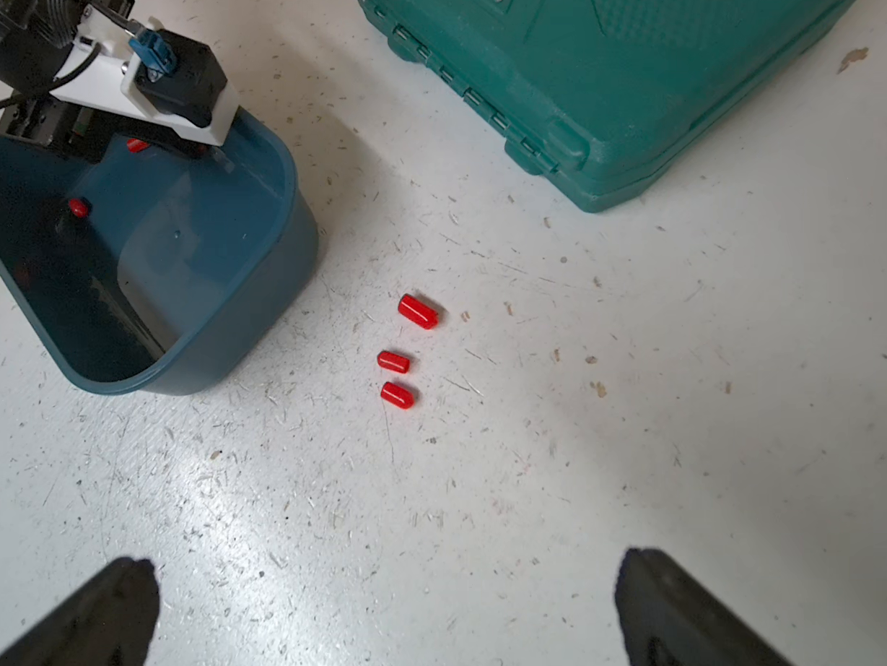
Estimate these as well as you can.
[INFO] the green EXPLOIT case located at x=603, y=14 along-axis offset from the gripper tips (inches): 9
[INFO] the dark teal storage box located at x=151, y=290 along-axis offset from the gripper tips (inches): 10
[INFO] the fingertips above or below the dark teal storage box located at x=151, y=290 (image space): below
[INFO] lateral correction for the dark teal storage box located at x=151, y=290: left
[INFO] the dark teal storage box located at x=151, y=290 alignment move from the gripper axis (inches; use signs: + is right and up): -6, -2
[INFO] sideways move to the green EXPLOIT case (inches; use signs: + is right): 5
